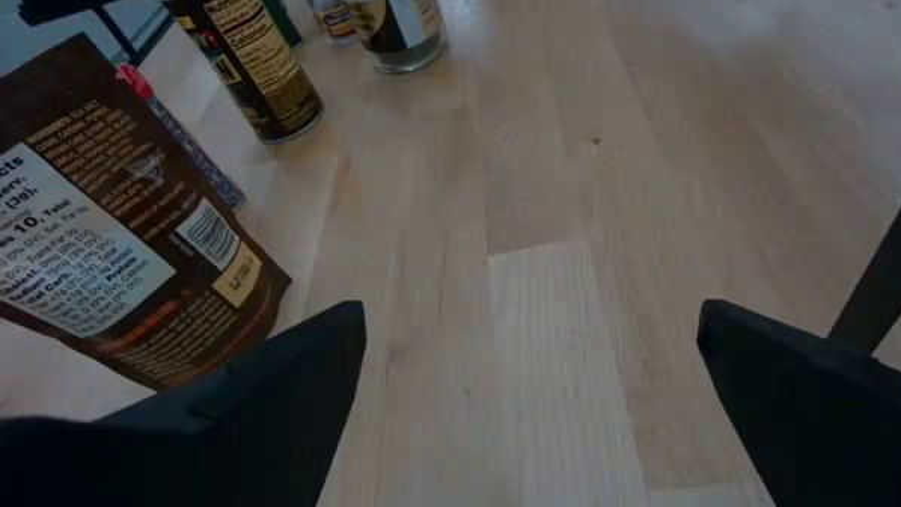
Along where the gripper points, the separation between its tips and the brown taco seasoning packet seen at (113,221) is 56 mm.
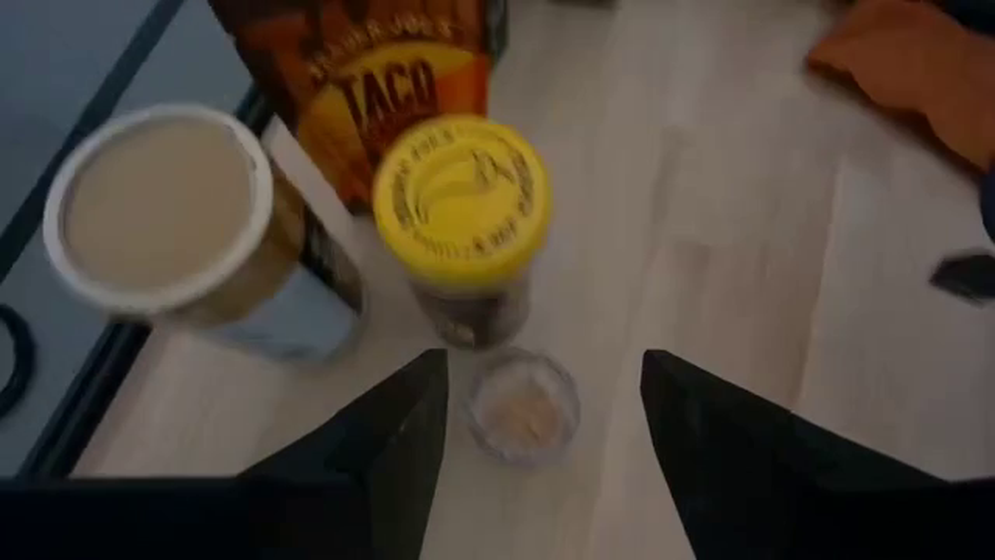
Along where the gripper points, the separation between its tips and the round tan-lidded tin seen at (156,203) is 33 mm.
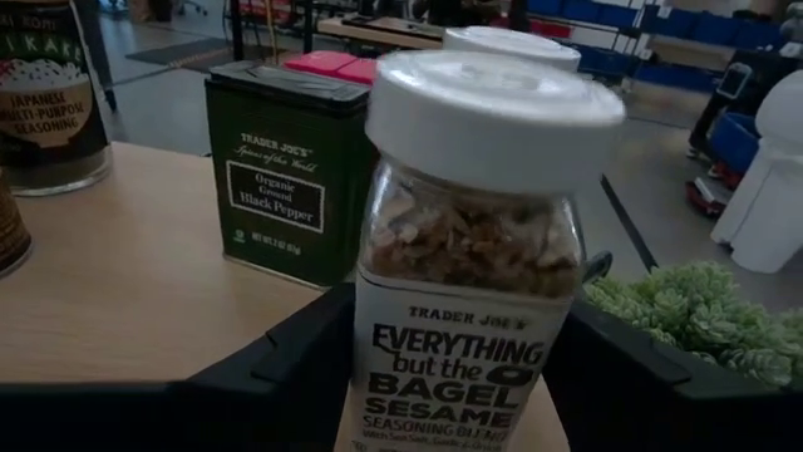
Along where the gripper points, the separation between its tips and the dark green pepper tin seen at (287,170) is 57 mm.
